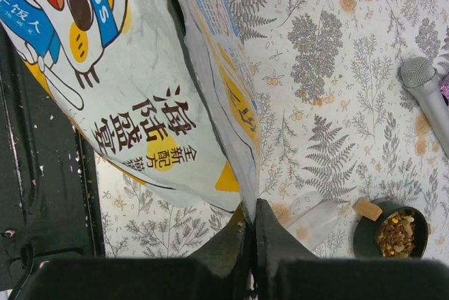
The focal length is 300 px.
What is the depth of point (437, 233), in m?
0.59
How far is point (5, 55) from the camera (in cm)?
29.6
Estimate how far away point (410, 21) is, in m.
0.47
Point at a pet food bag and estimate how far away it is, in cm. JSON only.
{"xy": [133, 61], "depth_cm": 15.2}
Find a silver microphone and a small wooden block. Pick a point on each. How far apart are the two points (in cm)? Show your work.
Silver microphone: at (419, 75), depth ≈ 45.1 cm
Small wooden block: at (367, 209), depth ≈ 46.7 cm
Offset across the image ≈ 22.0 cm
Depth offset = 46.7 - 45.1 = 1.6 cm
Distance = √(offset across the image² + depth offset²) = √(22.0² + 1.6²) = 22.1 cm
